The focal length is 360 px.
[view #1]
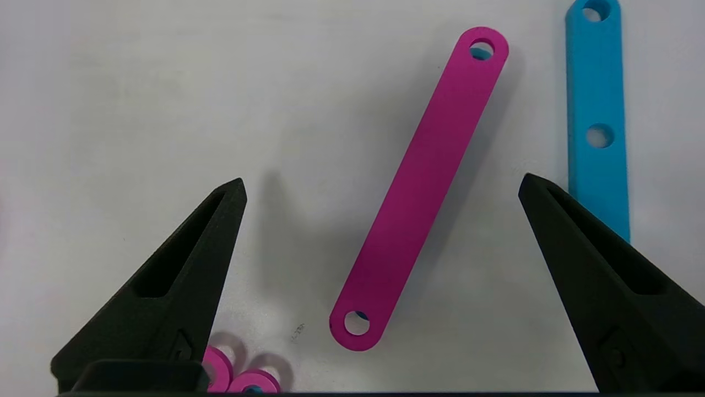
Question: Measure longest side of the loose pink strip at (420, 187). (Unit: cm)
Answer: roughly 13 cm

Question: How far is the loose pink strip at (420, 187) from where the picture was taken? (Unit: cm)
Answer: roughly 13 cm

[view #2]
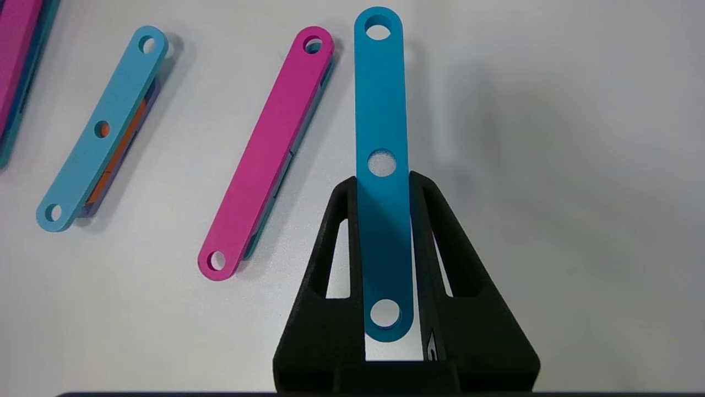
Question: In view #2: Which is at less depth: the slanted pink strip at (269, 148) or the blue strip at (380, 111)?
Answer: the blue strip

